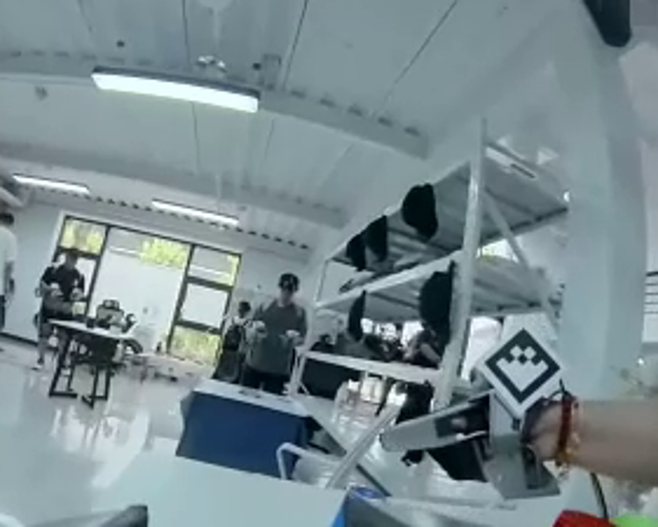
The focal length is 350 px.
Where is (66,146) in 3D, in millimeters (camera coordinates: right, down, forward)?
(-3192, -1652, 3688)

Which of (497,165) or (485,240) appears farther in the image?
(485,240)

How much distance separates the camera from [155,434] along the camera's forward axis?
8.350 feet

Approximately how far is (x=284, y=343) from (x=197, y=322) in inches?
71.38

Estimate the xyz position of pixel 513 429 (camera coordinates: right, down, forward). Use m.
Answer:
(0.172, 0.140, 0.289)

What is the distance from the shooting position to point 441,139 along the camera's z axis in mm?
2806

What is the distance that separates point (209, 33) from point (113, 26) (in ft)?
2.322

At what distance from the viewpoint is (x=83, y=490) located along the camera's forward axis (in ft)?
4.264

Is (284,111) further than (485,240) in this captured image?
Yes

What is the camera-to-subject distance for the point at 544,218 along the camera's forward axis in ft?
5.554

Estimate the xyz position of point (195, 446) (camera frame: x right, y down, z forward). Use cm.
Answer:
(-68.4, 96.6, 160.3)

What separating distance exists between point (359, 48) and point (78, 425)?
3.434 meters

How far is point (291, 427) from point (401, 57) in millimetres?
2367

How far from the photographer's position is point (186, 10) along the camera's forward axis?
6.496ft

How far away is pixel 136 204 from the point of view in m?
4.197

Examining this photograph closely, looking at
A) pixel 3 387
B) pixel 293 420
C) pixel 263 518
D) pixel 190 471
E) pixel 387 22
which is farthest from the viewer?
pixel 3 387

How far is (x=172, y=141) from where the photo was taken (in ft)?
11.737

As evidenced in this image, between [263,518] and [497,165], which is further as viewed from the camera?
[497,165]

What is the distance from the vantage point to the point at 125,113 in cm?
308.3

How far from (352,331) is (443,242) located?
2.544 feet

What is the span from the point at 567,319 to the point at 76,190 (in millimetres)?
5160

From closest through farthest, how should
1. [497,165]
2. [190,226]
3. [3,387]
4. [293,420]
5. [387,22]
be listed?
1. [497,165]
2. [293,420]
3. [387,22]
4. [3,387]
5. [190,226]

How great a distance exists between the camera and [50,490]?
117.0 centimetres
